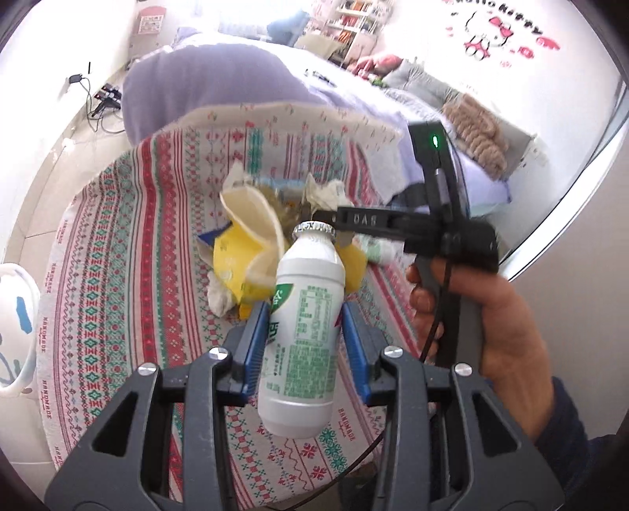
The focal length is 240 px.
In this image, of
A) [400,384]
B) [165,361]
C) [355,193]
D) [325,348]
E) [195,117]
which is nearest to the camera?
[400,384]

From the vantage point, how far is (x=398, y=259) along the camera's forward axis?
364mm

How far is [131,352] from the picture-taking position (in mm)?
157

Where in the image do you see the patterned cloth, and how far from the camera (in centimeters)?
[118, 275], 19.3 centimeters

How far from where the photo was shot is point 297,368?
0.098m

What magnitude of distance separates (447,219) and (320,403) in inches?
5.11

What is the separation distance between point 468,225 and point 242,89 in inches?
10.35

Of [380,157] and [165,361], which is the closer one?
[165,361]

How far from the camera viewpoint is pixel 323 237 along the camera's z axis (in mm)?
125

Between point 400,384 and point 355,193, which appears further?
point 355,193

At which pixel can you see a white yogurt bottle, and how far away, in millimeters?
(303,334), 103 millimeters

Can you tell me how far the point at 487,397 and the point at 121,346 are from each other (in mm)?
249

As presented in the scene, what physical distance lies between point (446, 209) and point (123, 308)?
28.0 cm

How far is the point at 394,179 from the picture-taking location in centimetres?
41.5

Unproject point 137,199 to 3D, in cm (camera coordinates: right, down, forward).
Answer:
(-21.2, -6.3, 24.6)

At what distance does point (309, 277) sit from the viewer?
0.111m

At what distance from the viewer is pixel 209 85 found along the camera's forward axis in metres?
0.215

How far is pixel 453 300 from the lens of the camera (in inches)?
5.73

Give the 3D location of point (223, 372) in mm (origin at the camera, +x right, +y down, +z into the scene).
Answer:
(-29, 42, 73)
